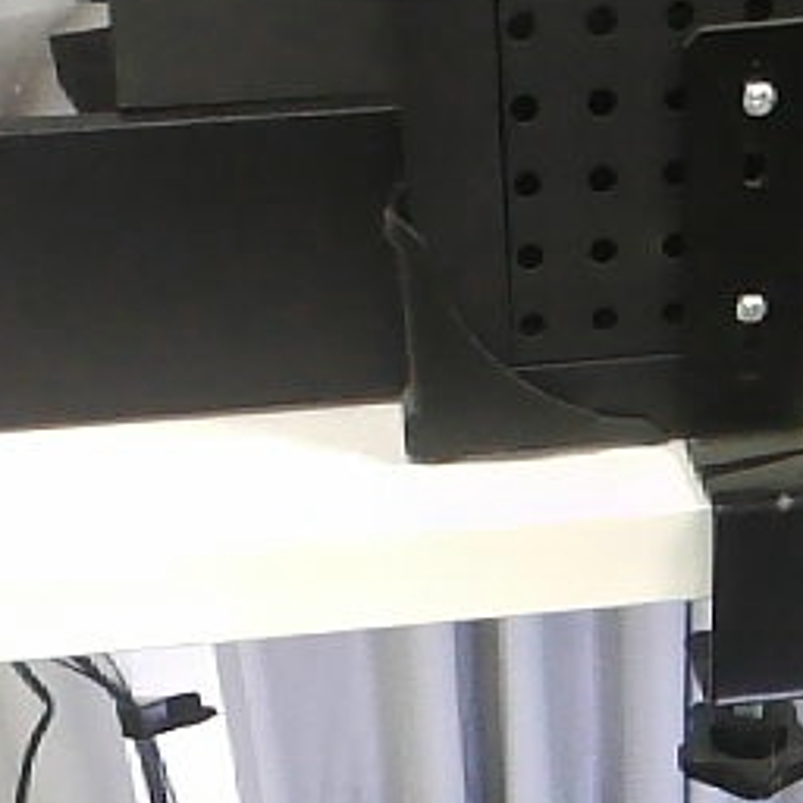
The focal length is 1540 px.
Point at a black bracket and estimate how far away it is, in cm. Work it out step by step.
Pixel: (766, 654)
Edge pixels: (763, 23), (763, 795)
Span in pixels = 795 - 23 = 772 px
Actual span: about 18.2 cm
Depth = focal length * actual span / span in pixels = 1540 * 18.2 / 772 = 36.3 cm
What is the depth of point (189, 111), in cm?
35.1
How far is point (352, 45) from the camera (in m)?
0.359
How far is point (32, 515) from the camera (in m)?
0.349
